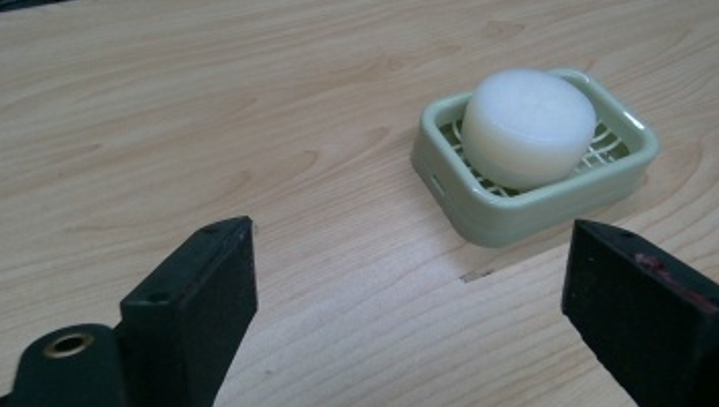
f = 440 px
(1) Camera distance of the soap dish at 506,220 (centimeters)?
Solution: Roughly 21.8 cm
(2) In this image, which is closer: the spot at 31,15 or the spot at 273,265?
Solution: The spot at 273,265
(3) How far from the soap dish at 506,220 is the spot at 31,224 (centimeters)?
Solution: Roughly 24.5 cm
